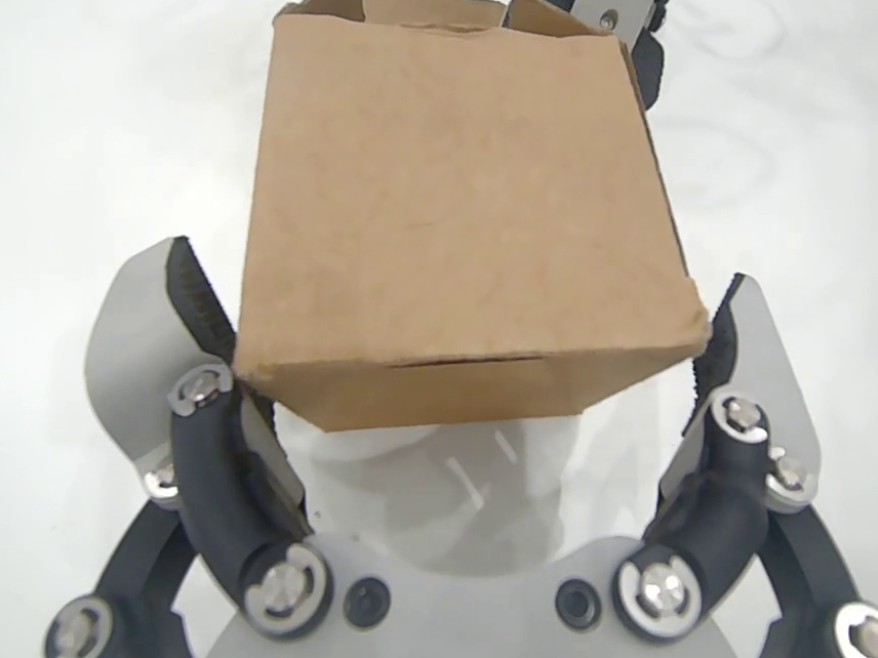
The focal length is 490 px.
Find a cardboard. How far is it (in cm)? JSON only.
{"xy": [464, 243], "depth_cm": 9.0}
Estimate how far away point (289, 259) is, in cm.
8.2
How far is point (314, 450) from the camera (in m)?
0.142
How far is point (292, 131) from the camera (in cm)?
9.3
